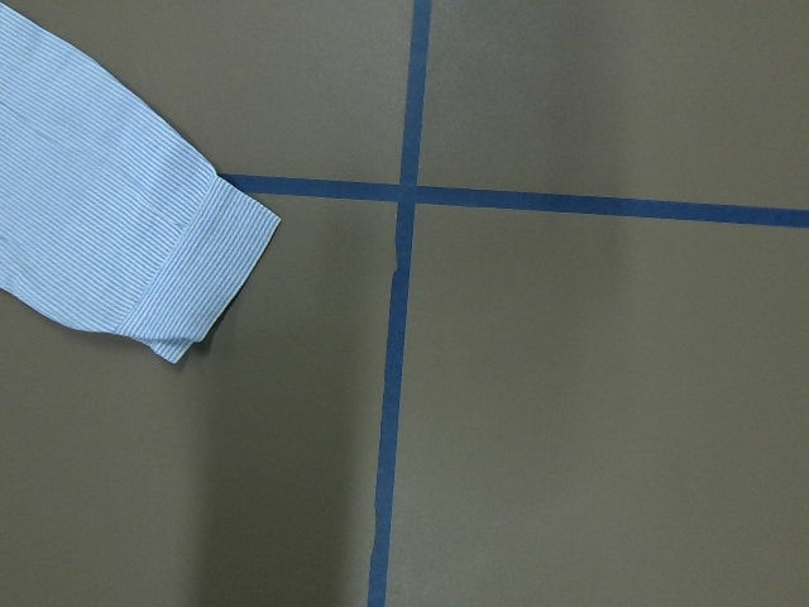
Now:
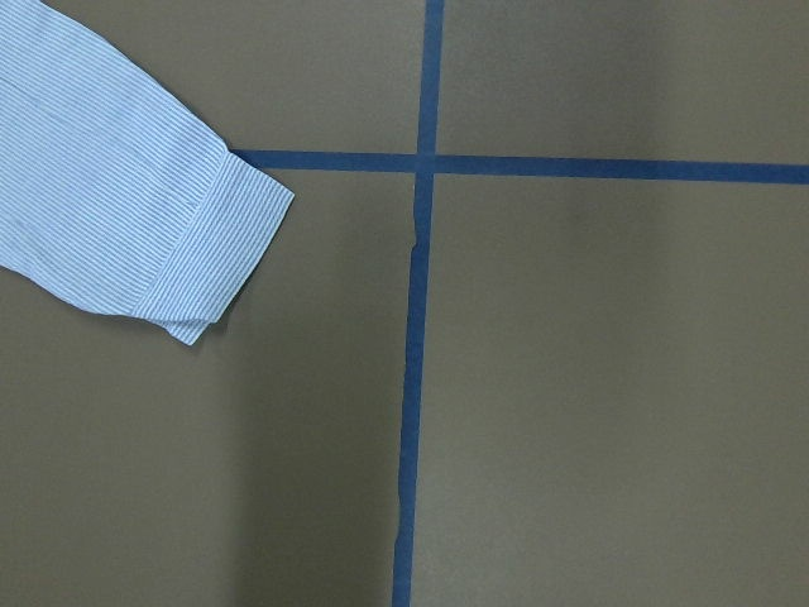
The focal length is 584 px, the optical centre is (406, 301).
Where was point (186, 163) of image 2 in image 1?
[174, 186]
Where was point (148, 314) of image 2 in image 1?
[133, 332]
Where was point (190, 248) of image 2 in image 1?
[176, 268]
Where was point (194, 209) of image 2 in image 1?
[181, 230]
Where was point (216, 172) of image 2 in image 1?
[204, 195]
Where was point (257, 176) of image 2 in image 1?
[244, 200]
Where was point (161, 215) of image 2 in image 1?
[148, 235]
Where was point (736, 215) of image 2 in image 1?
[693, 251]
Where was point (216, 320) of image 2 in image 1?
[201, 339]
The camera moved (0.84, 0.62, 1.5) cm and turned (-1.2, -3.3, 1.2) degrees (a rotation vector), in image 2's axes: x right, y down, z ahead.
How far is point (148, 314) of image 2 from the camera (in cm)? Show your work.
Match in image 1: (133, 332)
Lens distortion: small
Corrected for the turn = (133, 332) rotated by (1.2, 3.3, -1.2) degrees = (174, 324)
Shift in x = 174 - 148 = 26 px
Pixels from centre = 174 - 406 = -232 px
Depth = (focal length * move right - pixels from centre * move ahead) / shift = (584 * 0.84 - (-232) * 1.5) / 26 = (490.56 - (-348)) / 26 = 838.56 / 26 = 32.3 cm
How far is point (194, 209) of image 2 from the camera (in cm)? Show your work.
Match in image 1: (181, 230)
Lens distortion: small
Corrected for the turn = (181, 230) rotated by (1.2, 3.3, -1.2) degrees = (217, 223)
Shift in x = 217 - 194 = 23 px
Pixels from centre = 217 - 406 = -189 px
Depth = (focal length * move right - pixels from centre * move ahead) / shift = (584 * 0.84 - (-189) * 1.5) / 23 = (490.56 - (-283.5)) / 23 = 774.06 / 23 = 33.7 cm
